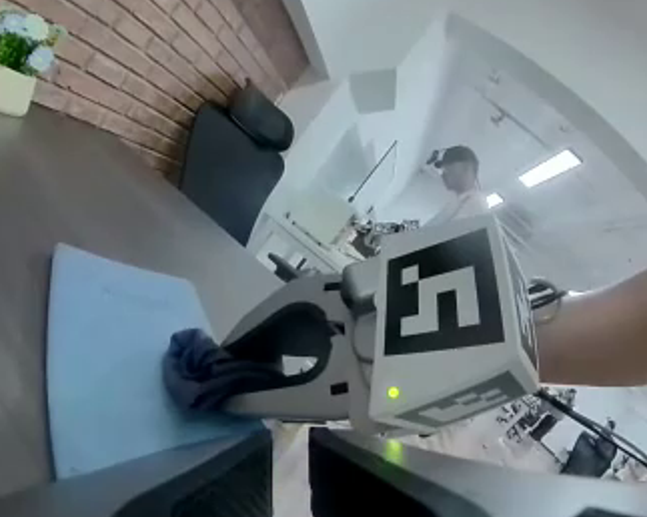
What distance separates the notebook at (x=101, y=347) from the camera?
Looks like 6.7 in.
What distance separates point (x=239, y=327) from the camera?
Looks like 8.4 in.
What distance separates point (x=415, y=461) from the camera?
Looks like 2.8 in.
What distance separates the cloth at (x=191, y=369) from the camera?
Looks like 7.2 in.
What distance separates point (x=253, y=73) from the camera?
Looks like 41.5 in.
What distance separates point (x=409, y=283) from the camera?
Looks like 5.5 in.
